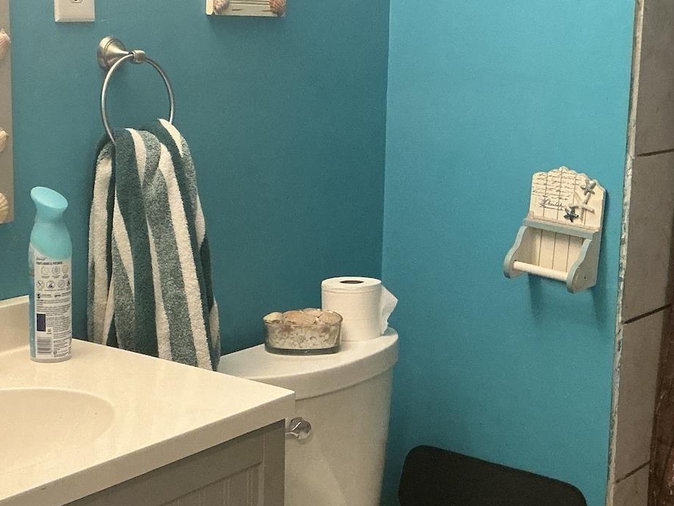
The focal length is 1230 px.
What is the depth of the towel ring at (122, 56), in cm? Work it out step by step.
Edges: (112, 36), (112, 139)
True span ≈ 15.9 cm
Span in pixels = 139 - 36 = 103 px
Depth = focal length × true span / span in pixels = 1230 × 15.9 / 103 = 189.9 cm
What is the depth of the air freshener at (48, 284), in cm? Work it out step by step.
Edges: (49, 188), (49, 361)
True span ≈ 24.4 cm
Span in pixels = 361 - 188 = 173 px
Depth = focal length × true span / span in pixels = 1230 × 24.4 / 173 = 173.5 cm
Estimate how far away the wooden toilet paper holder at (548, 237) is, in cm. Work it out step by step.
Edges: (573, 169), (546, 279)
True span ≈ 21.1 cm
Span in pixels = √((573 - 546)² + (279 - 169)²) = 113 px
Depth = focal length × true span / span in pixels = 1230 × 21.1 / 113 = 229.7 cm
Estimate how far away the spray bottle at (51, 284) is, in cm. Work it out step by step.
Edges: (51, 188), (50, 361)
True span ≈ 24.3 cm
Span in pixels = √((51 - 50)² + (361 - 188)²) = 173 px
Depth = focal length × true span / span in pixels = 1230 × 24.3 / 173 = 172.8 cm
